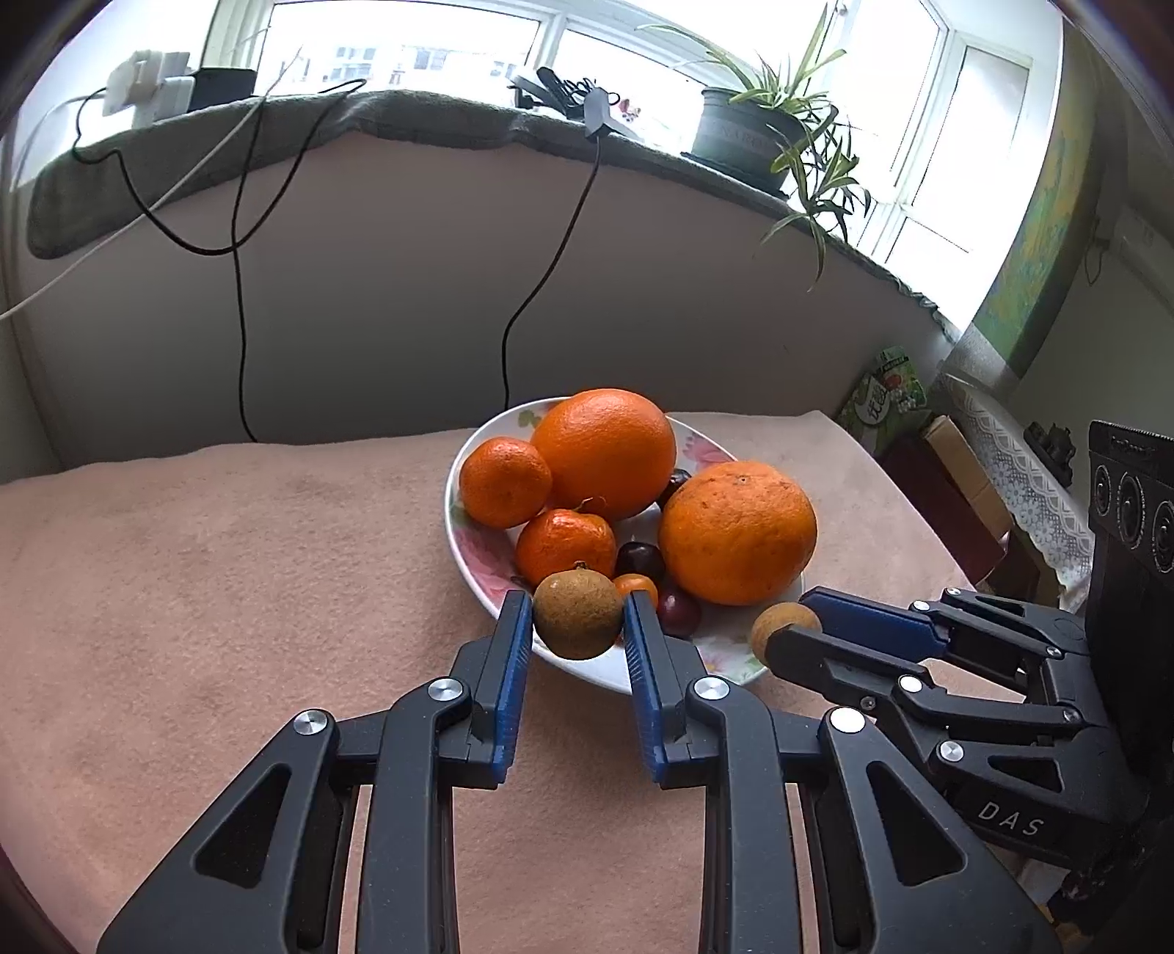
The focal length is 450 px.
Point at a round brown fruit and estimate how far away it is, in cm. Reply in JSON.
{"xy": [577, 604], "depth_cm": 11.6}
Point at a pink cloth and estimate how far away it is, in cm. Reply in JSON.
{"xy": [242, 604], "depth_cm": 14.5}
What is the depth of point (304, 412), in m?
0.33
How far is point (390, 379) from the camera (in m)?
0.35
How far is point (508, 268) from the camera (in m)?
0.33
